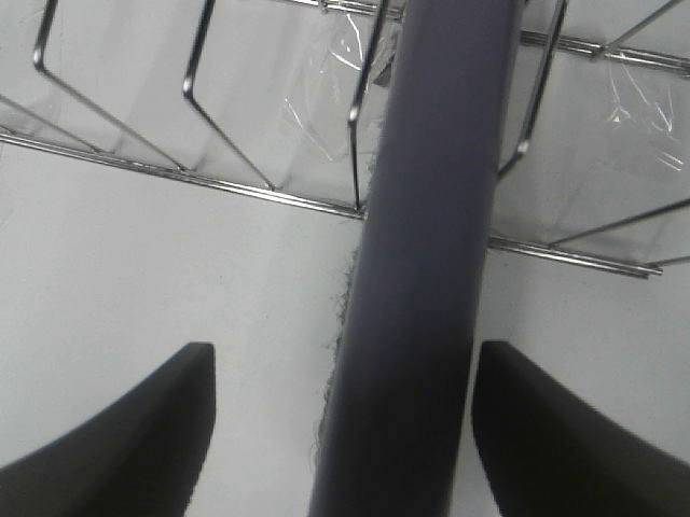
For the spot at (x=291, y=476) and the spot at (x=159, y=429), how much farther from the camera is the first? In inches, please. Answer in JSON. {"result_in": 5.2}
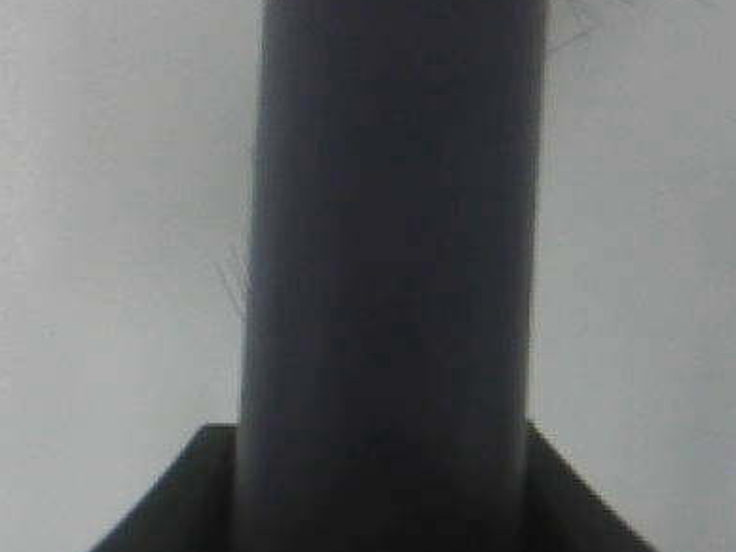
For the spot at (x=93, y=414) and the spot at (x=177, y=480), how much farther from the camera is the first? In inches, please. Answer in JSON. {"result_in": 4.4}
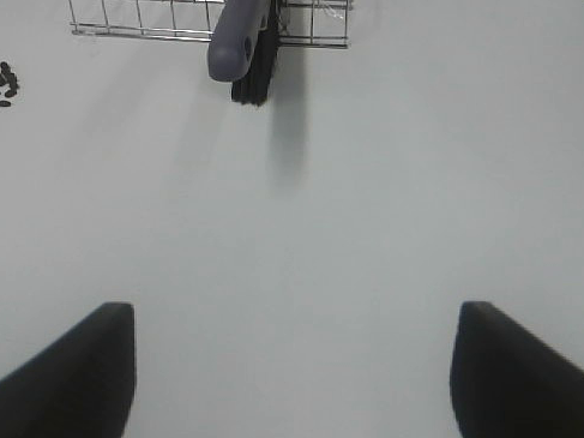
For the spot at (x=365, y=89) and the spot at (x=333, y=255), how much farther from the camera is the first? In inches, please. Answer in JSON. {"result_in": 5.2}
